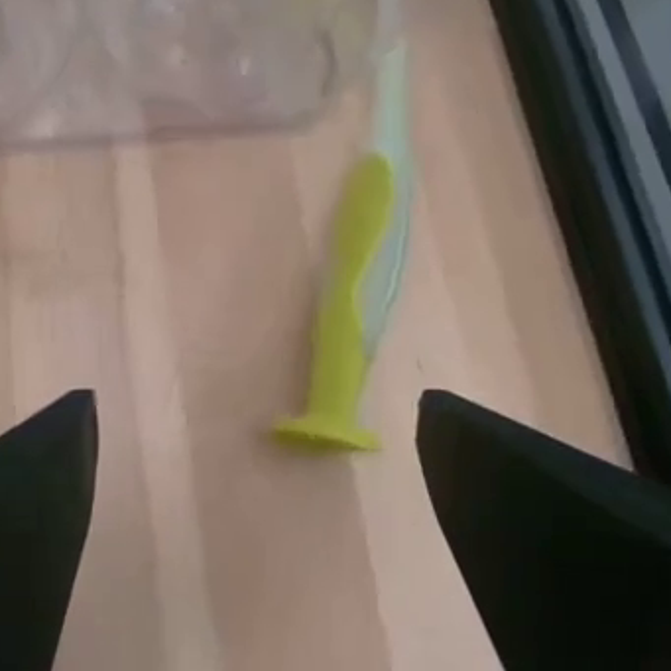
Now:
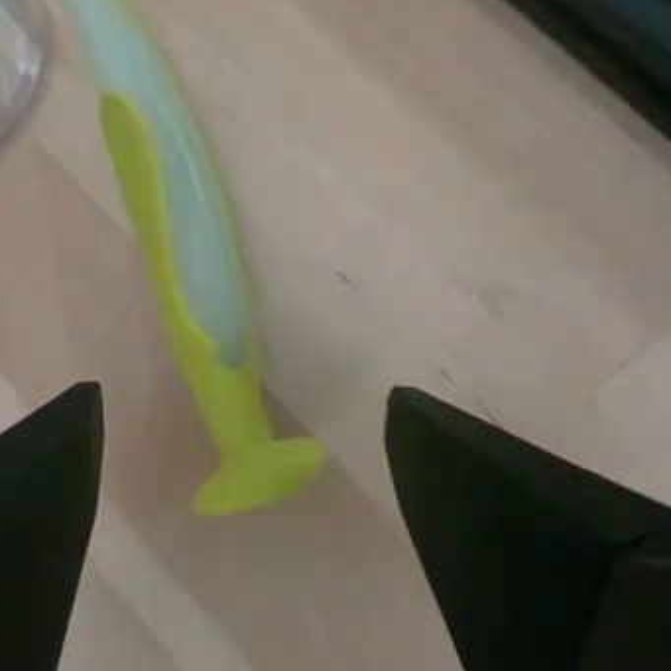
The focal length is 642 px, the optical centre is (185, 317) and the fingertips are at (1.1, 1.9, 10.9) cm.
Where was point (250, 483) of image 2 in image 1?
[319, 432]
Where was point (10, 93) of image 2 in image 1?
[292, 111]
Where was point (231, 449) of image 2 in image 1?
[328, 406]
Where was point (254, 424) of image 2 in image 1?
[354, 400]
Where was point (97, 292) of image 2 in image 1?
[265, 257]
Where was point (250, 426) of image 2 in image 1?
[352, 399]
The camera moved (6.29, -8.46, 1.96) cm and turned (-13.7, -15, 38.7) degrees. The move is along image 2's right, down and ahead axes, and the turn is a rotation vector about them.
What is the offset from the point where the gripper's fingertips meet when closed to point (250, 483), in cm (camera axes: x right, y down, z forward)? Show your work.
Same point in image 1: (319, 432)
Lens distortion: small
Corrected for the turn = (319, 432) rotated by (13.7, 15, -38.7) degrees = (494, 112)
Disparity in y = 112 - 483 = -371 px
Pixels from centre = 112 - 317 = -205 px
Depth = (focal length × move down - pixels from centre × move ahead) / disparity = (642 × (-8.46) - (-205) × 1.96) / (-371) = (-5431.32 - (-401.8)) / (-371) = -5029.52 / (-371) = 13.6 cm
Right of the camera = (x - centre x) × depth / focal length = (250 - 185) × 13.6 / 642 = 1.4 cm
Down from the camera = (y - centre y) × depth / focal length = (483 - 317) × 13.6 / 642 = 3.5 cm
From the fingertips = (right, down, depth) - fingertips = (1.4, 3.5, 13.6) - (1.1, 1.9, 10.9) = (0.3, 1.6, 2.7) cm
Between the fingers? no
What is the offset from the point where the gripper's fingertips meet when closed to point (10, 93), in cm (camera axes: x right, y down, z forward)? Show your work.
Same point in image 1: (292, 111)
Lens distortion: small
Corrected for the turn = (292, 111) rotated by (13.7, 15, -38.7) degrees = (245, -169)
Disparity in y = -169 - 93 = -262 px
Pixels from centre = -169 - 317 = -486 px
Depth = (focal length × move down - pixels from centre × move ahead) / disparity = (642 × (-8.46) - (-486) × 1.96) / (-262) = (-5431.32 - (-952.56)) / (-262) = -4478.76 / (-262) = 17.1 cm
Right of the camera = (x - centre x) × depth / focal length = (10 - 185) × 17.1 / 642 = -4.7 cm
Down from the camera = (y - centre y) × depth / focal length = (93 - 317) × 17.1 / 642 = -6.0 cm
From the fingertips = (right, down, depth) - fingertips = (-4.7, -6.0, 17.1) - (1.1, 1.9, 10.9) = (-5.8, -7.9, 6.2) cm
Between the fingers? no
